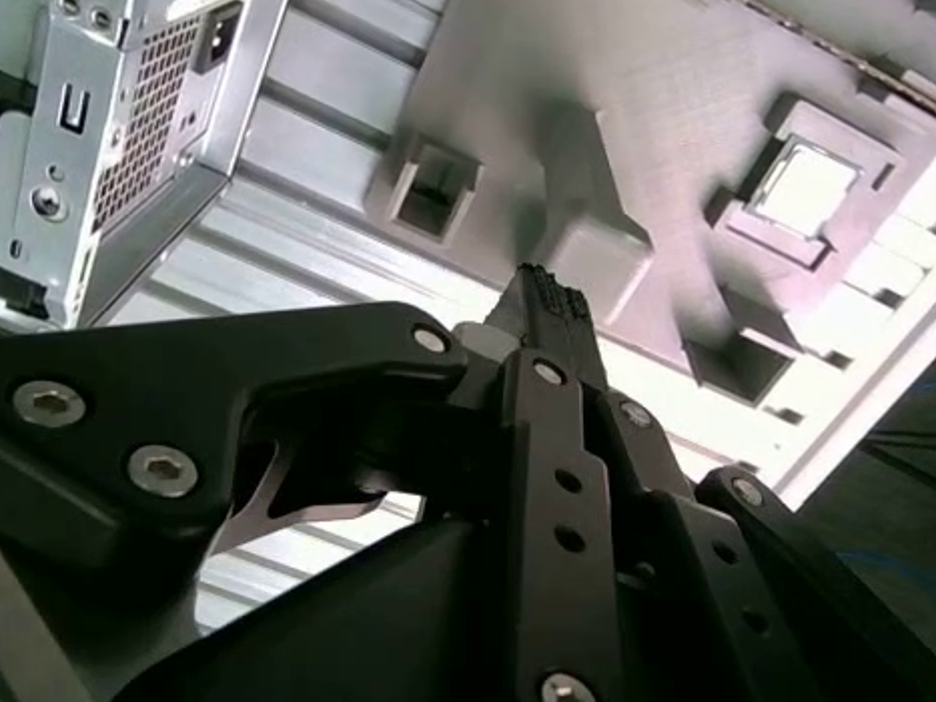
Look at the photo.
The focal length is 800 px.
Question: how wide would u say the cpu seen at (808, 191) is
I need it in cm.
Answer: 3.4 cm.

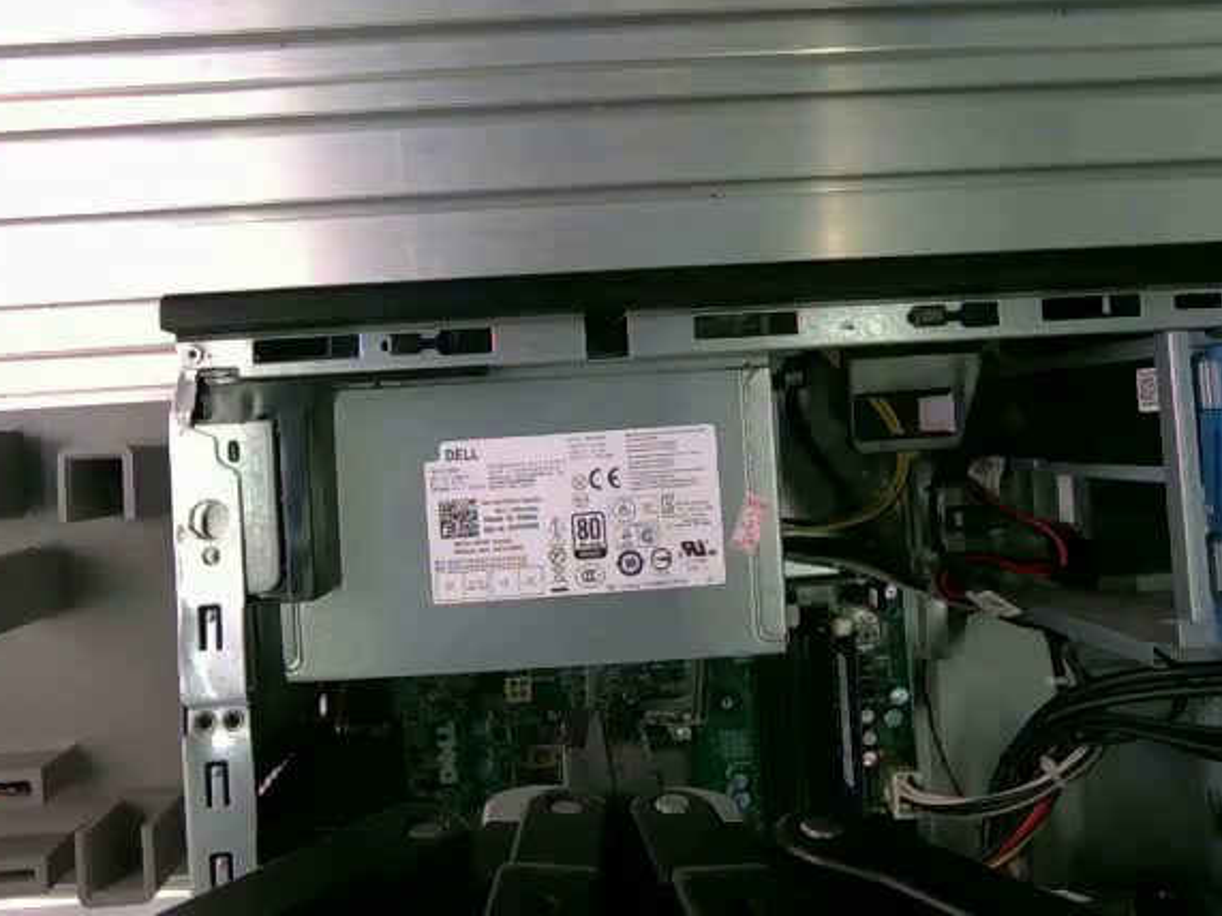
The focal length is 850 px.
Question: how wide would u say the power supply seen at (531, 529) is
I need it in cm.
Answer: 7.7 cm.

